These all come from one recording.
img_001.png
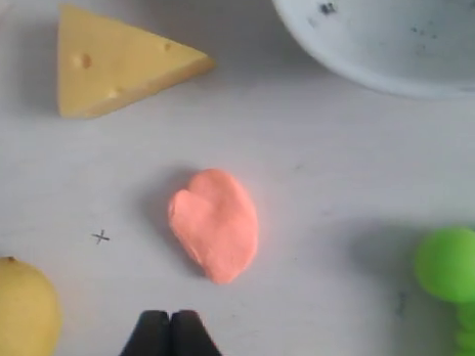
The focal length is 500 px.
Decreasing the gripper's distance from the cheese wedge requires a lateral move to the left.
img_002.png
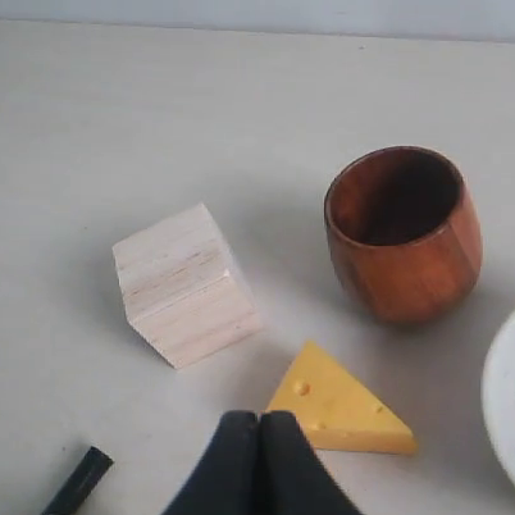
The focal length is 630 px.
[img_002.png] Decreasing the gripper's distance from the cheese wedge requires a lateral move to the right.
